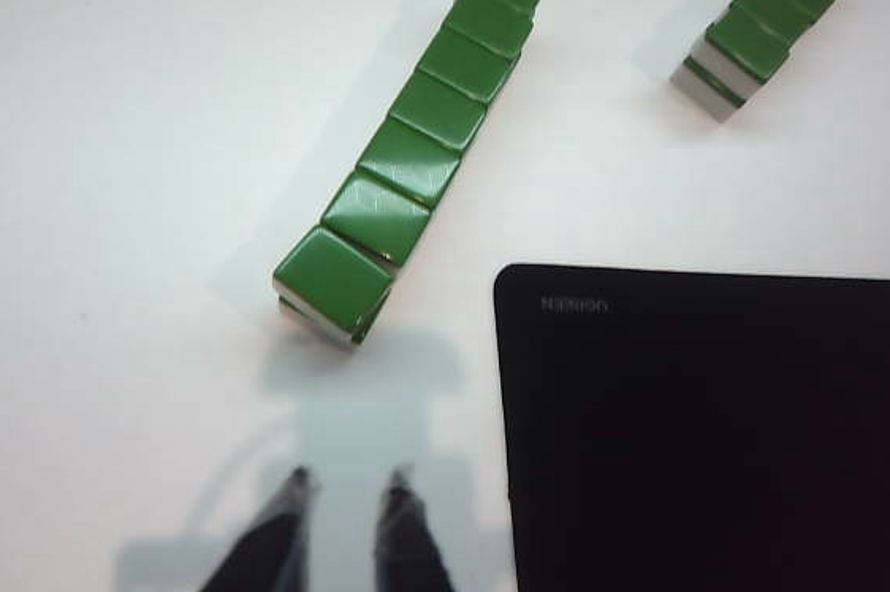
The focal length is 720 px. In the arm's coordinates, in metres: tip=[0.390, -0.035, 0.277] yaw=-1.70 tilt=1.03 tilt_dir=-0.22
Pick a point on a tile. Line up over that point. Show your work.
Tile: pixel (372, 216)
Where the gripper would land: (303, 583)
Gap right in the image ≈ 0.016 m
Gap up in the image ≈ 0.147 m
Image right, in the arm's axes = (cos(yaw), sin(yaw)) = (cos(-1.70), sin(-1.70)) = (-0.129, -0.992)
Image up, in the arm's axes = (-sin(yaw), cos(yaw)) = (0.992, -0.129)
Move = gap right · image right + gap up · image up = 0.016 · (-0.129, -0.992) + 0.147 · (0.992, -0.129) = (0.144, -0.035) m
New position = tip + move = (0.390, -0.035) + (0.144, -0.035) = (0.534, -0.070) m
Distance to move = √(0.144² + (-0.035)²) = 0.148 m
Lined up already (within 0.02 m)? 0.148 ≥ 0.02, so no
